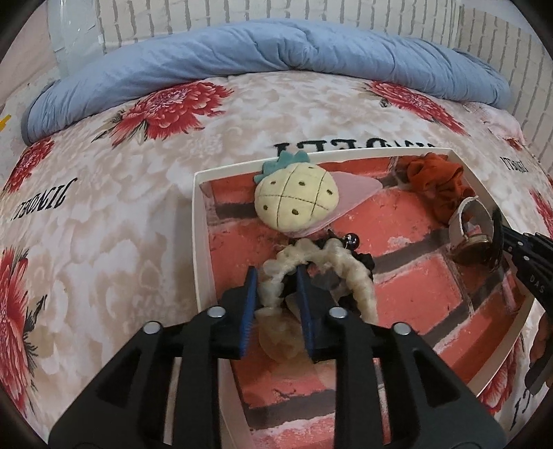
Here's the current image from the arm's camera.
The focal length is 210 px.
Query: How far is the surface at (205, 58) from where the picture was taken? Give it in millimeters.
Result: 377
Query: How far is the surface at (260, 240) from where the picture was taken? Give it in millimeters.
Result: 163
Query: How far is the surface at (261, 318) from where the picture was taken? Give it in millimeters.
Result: 109
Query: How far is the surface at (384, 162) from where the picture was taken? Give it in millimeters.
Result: 205
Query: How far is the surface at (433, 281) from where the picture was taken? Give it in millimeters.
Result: 141
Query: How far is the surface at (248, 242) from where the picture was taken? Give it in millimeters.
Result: 162
